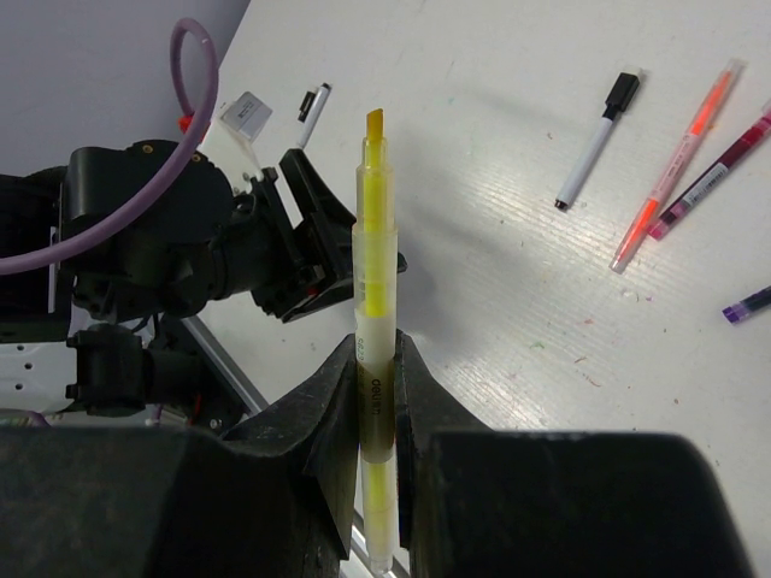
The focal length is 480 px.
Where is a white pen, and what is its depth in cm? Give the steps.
Location: (628, 81)
Edges: (560, 208), (636, 67)
Size in pixels = sqrt((636 - 560)^2 + (208 - 67)^2) = 160 px
True size: about 11.5 cm
Distance = focal length * true size / size in pixels = 480 * 11.5 / 160 = 34.5 cm
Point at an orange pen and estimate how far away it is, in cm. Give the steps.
Location: (692, 139)
Edges: (614, 271), (738, 60)
Size in pixels = sqrt((738 - 614)^2 + (271 - 60)^2) = 245 px
True size: about 15.7 cm
Distance = focal length * true size / size in pixels = 480 * 15.7 / 245 = 30.8 cm
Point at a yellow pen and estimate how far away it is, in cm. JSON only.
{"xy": [376, 225], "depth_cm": 10.4}
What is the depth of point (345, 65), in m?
0.514
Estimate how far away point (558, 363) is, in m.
0.343
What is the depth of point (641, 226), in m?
0.319
